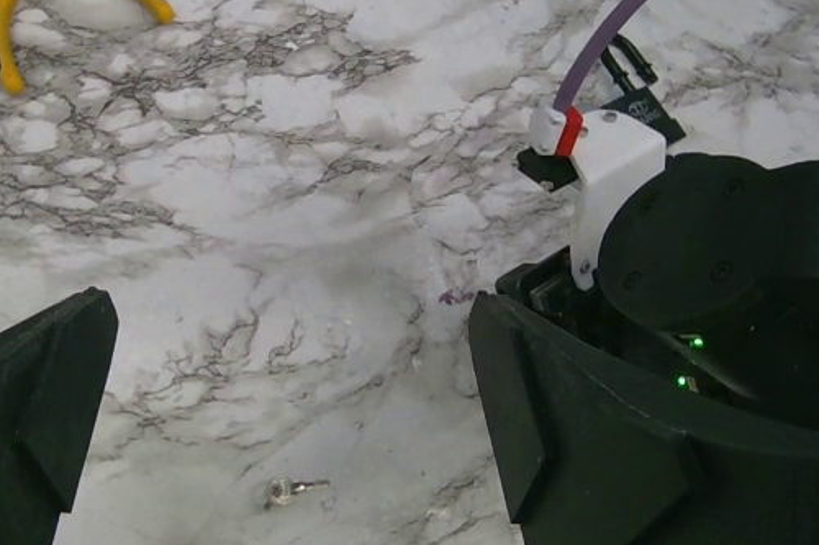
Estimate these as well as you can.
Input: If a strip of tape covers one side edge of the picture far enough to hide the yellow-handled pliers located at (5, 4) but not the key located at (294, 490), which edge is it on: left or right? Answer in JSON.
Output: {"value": "left"}
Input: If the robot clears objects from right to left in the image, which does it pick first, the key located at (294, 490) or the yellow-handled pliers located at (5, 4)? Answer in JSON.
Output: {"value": "the key"}
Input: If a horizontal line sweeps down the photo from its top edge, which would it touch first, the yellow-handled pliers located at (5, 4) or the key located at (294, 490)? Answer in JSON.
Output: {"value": "the yellow-handled pliers"}
